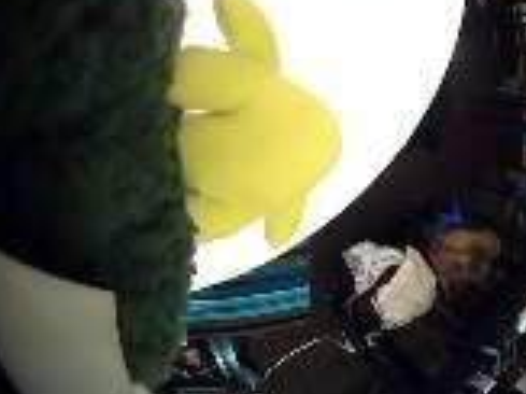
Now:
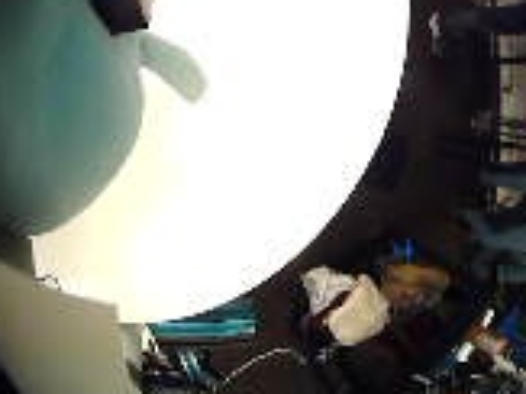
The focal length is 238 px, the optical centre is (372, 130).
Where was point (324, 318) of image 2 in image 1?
[371, 297]
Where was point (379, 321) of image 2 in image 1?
[427, 298]
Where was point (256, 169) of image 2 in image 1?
[330, 60]
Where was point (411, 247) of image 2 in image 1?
[459, 213]
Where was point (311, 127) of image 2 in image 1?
[388, 19]
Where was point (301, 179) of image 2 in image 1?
[380, 79]
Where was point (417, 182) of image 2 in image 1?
[455, 149]
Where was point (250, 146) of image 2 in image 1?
[322, 31]
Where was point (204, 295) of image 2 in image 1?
[253, 247]
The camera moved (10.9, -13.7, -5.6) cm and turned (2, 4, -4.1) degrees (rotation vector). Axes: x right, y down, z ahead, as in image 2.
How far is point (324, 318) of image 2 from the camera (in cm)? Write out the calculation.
Same point in image 1: (371, 297)
Lens distortion: too large to triangulate
Depth ≈ 95.5 cm
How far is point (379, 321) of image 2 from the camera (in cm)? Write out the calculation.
Same point in image 1: (427, 298)
Lens distortion: too large to triangulate
Depth ≈ 108.1 cm
